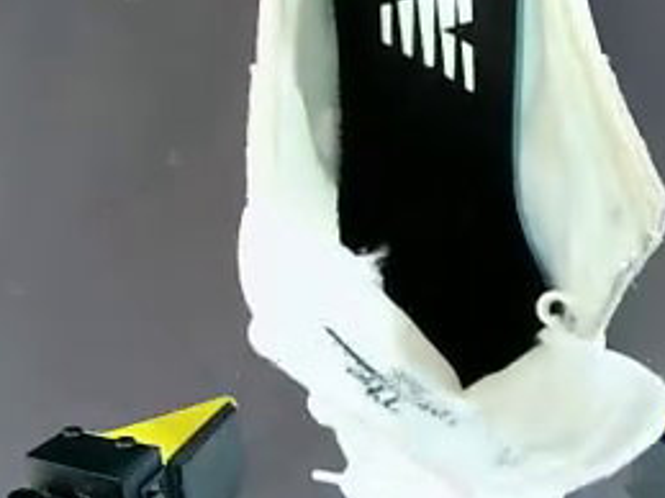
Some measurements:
Let me know the depth of the point at (281, 1).
A: 4.7in B: 2.4in
Answer: A
Let me know the depth of the point at (88, 412).
A: 7.4in B: 11.3in
Answer: B
Let me know the depth of the point at (60, 201).
A: 2.6in B: 9.8in C: 5.0in
Answer: B
Let me know the depth of the point at (643, 345).
A: 16.6in B: 8.3in
Answer: B
Let me know the depth of the point at (127, 327).
A: 14.6in B: 10.3in C: 7.2in
Answer: B
